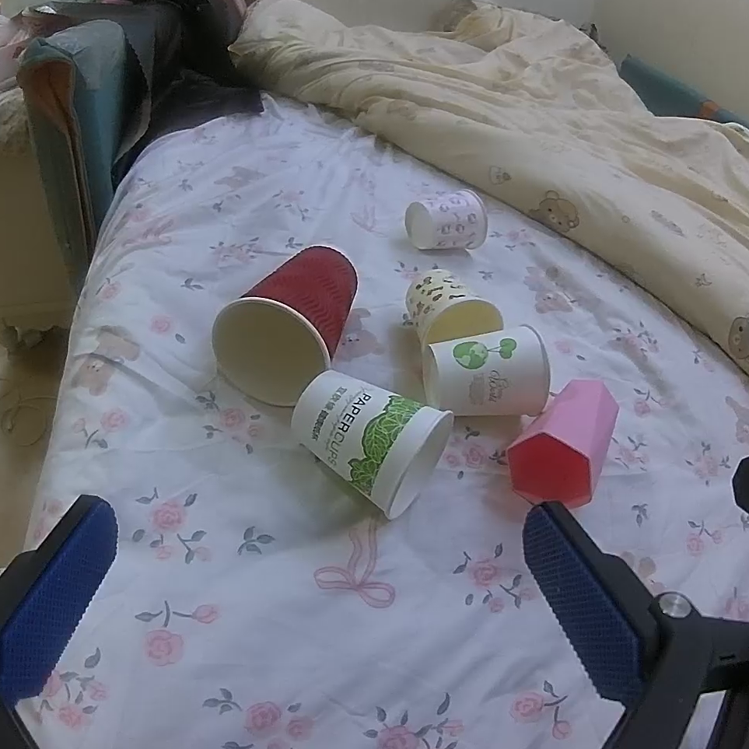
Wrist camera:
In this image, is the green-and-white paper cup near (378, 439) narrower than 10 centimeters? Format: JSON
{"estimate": true}

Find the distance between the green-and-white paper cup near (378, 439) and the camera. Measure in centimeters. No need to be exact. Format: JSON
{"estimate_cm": 26}

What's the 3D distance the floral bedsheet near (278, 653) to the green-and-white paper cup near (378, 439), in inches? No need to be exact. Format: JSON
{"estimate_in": 5}

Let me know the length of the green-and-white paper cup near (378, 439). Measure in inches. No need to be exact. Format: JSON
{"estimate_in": 4}

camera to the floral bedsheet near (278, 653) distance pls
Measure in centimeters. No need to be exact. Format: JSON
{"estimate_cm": 21}

